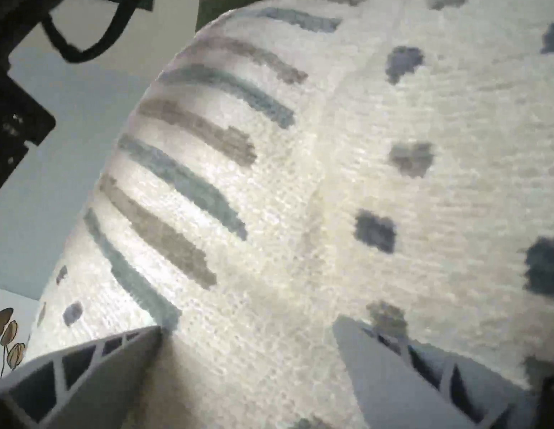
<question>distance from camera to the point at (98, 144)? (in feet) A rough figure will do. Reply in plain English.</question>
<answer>Estimated at 4 feet.</answer>
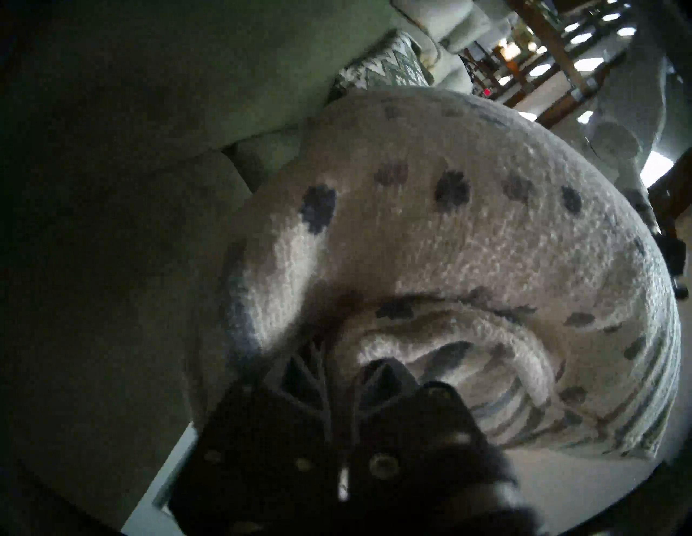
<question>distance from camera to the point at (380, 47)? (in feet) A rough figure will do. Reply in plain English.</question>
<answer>Estimated at 3 feet.</answer>
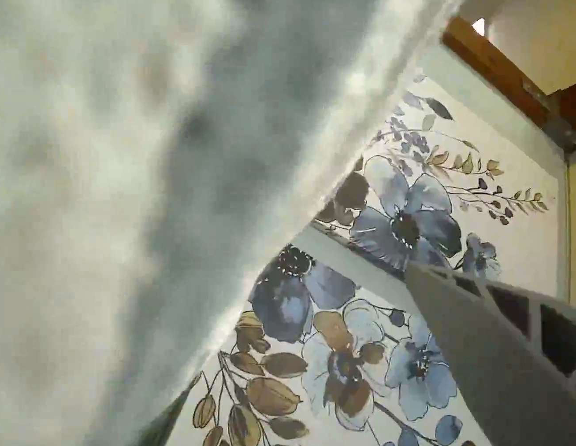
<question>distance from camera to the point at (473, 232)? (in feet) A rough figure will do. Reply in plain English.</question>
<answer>Estimated at 5 feet.</answer>
